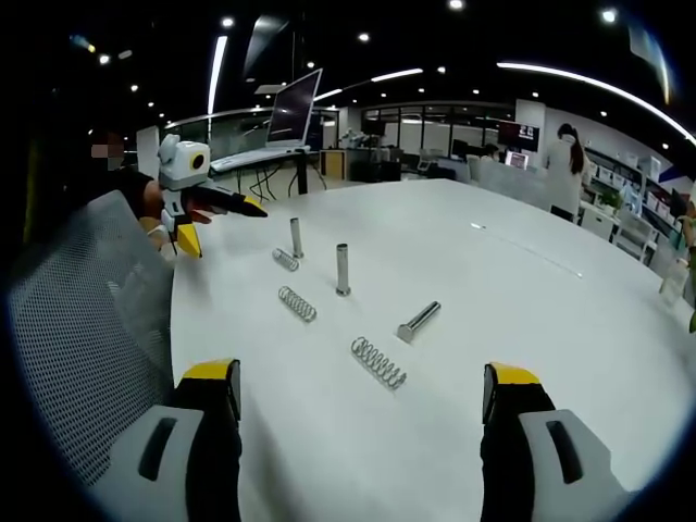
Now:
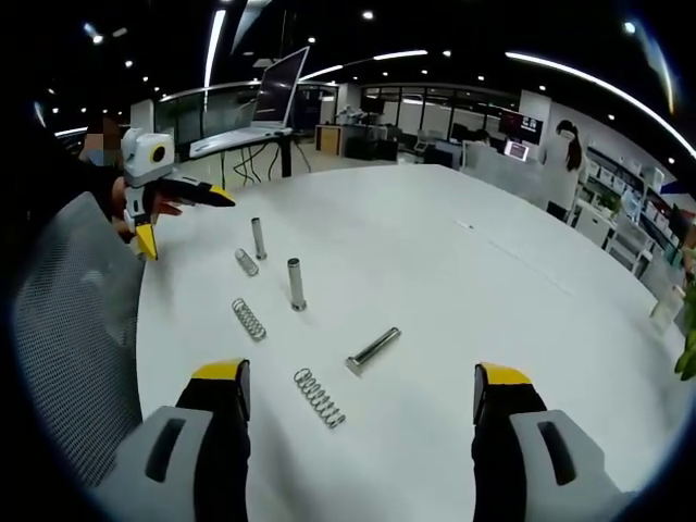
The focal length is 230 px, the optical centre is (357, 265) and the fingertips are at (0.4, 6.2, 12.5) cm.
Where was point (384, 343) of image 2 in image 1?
[430, 313]
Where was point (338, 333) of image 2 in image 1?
[384, 310]
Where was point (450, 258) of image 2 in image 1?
[471, 251]
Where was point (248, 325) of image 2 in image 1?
[297, 309]
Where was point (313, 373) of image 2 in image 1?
[369, 341]
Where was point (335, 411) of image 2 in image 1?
[396, 372]
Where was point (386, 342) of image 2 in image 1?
[432, 313]
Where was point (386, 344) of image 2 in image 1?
[432, 314]
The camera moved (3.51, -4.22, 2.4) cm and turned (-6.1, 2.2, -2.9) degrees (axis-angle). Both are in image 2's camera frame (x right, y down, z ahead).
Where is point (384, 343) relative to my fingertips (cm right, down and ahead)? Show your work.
Same point in image 1: (430, 313)
Lens distortion: small
With the camera's turn undone = (430, 313) rotated by (6.1, -2.2, 2.9) degrees = (417, 291)
Parallax in y = 291 - 343 = -52 px
Pixels from centre = 291 - 265 = 26 px
Depth = (focal length * move down - pixels from centre * move ahead) / parallax = (230 * (-4.22) - 26 * 2.4) / (-52) = (-970.6 - 62.4) / (-52) = -1033 / (-52) = 19.9 cm
Right of the camera: about 2.5 cm
Down from the camera: about 7.0 cm
From the fingertips = (right, down, depth) - fingertips = (2.5, 7.0, 19.9) - (0.4, 6.2, 12.5) = (2.1, 0.8, 7.4) cm
Between the fingers? no
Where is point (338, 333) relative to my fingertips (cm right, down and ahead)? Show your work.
Same point in image 1: (384, 310)
Lens distortion: small
With the camera's turn undone = (384, 310) rotated by (6.1, -2.2, 2.9) degrees = (373, 286)
Parallax in y = 286 - 333 = -47 px
Pixels from centre = 286 - 265 = 21 px
Depth = (focal length * move down - pixels from centre * move ahead) / parallax = (230 * (-4.22) - 21 * 2.4) / (-47) = (-970.6 - 50.4) / (-47) = -1021 / (-47) = 21.7 cm
Right of the camera: about -1.8 cm
Down from the camera: about 6.6 cm
From the fingertips = (right, down, depth) - fingertips = (-1.8, 6.6, 21.7) - (0.4, 6.2, 12.5) = (-2.2, 0.4, 9.2) cm
Between the fingers? no
